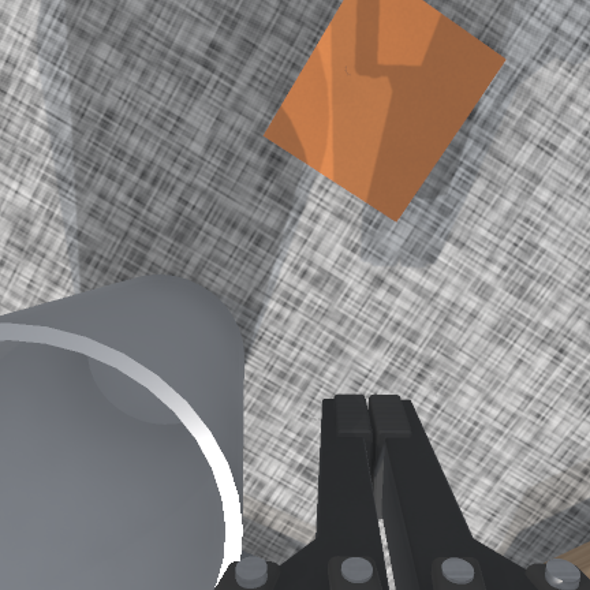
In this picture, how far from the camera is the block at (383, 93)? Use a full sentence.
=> The block at (383, 93) lies at roughly 13.2 cm from the camera.
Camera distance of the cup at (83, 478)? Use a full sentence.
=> The range from the camera to the cup at (83, 478) is 16.4 cm.
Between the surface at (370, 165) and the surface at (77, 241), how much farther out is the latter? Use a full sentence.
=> The difference in camera distance, the surface at (77, 241) minus the surface at (370, 165), is 4.8 cm.
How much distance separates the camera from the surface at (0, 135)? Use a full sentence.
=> The depth of the surface at (0, 135) is 17.7 cm.
